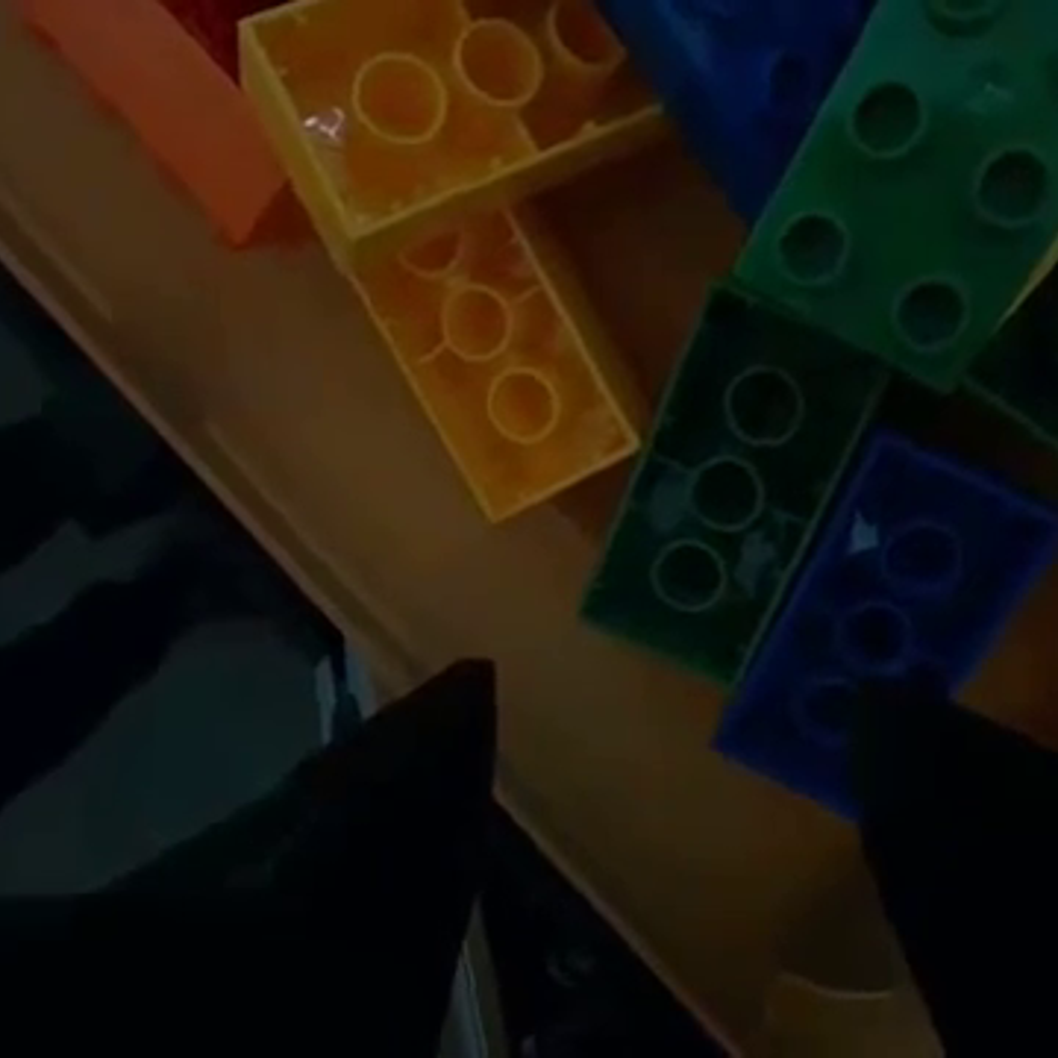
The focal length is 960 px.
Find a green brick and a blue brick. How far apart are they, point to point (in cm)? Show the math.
Green brick: at (774, 392), depth ~ 15.4 cm
Blue brick: at (938, 545), depth ~ 15.2 cm
Offset in the image plane ~ 3.6 cm
Depth offset = 15.4 - 15.2 = 0.2 cm
Straight-line distance = sqrt(offset in the image plane**2 + depth offset**2) = sqrt(3.6**2 + 0.2**2) = 3.6 cm
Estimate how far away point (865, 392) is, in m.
0.148
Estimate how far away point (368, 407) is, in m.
0.177
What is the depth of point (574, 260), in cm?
17.2
